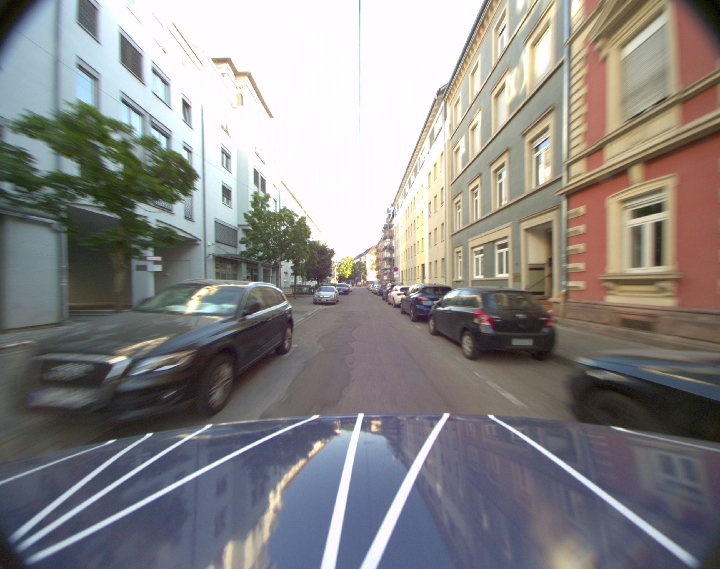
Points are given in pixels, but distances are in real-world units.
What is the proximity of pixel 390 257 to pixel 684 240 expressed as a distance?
44.9 m

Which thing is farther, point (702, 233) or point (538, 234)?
point (538, 234)

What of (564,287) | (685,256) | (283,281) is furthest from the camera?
(283,281)

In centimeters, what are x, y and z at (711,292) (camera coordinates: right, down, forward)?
(633, 9, 457)

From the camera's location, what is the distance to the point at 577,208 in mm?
7306

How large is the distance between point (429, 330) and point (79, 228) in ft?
55.1

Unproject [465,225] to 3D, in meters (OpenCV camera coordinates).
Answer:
(6.33, -3.73, 15.34)

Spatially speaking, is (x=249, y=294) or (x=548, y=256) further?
(x=548, y=256)

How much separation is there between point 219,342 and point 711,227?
848cm

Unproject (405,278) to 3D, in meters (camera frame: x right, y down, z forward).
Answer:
(6.36, -1.30, 36.22)

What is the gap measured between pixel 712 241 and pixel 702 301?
1.08 metres

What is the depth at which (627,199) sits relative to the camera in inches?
236

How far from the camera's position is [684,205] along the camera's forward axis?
492cm

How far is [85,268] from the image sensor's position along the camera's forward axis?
16.5 m

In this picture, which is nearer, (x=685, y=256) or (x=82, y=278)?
(x=685, y=256)

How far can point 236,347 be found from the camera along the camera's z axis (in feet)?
11.8

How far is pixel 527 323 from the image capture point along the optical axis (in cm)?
468

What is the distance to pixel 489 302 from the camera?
498 cm

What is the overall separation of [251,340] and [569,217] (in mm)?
9376

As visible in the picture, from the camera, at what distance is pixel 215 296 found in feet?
13.8

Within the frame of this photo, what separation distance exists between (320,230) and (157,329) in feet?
208

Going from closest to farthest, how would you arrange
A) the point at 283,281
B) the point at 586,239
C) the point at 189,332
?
1. the point at 189,332
2. the point at 586,239
3. the point at 283,281

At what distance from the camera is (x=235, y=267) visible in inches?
843
